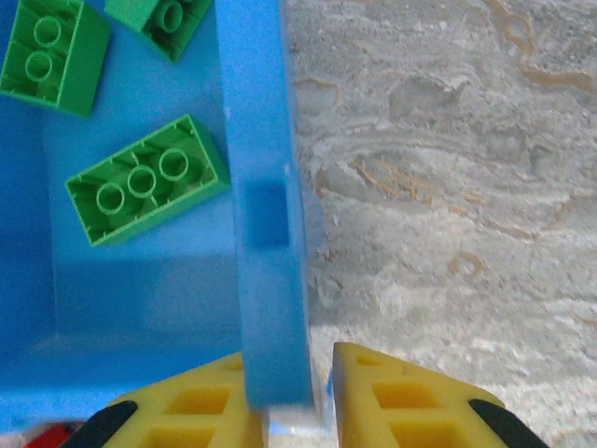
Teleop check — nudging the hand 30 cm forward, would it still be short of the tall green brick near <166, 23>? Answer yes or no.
no
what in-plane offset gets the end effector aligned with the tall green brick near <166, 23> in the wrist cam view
5.9 cm to the left, 8.4 cm up
